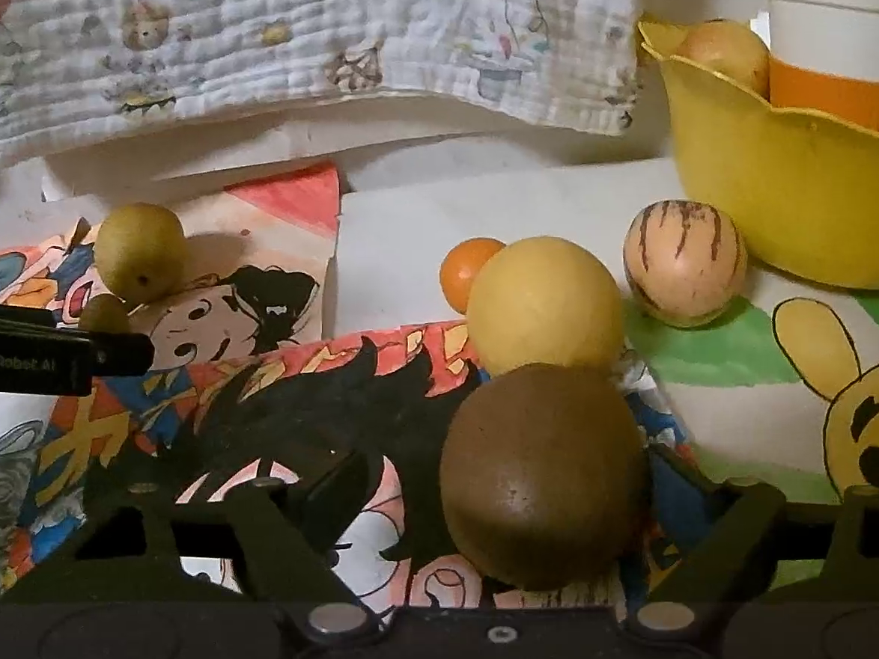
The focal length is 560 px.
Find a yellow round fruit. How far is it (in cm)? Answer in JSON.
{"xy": [546, 304], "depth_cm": 17.7}
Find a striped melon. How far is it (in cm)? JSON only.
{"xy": [684, 263], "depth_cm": 20.8}
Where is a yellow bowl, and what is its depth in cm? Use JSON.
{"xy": [819, 196], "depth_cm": 19.9}
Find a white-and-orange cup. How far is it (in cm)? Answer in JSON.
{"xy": [845, 46], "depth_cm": 18.5}
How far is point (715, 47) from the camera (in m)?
0.25
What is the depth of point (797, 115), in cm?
17.5
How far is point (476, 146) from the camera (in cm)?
34.8
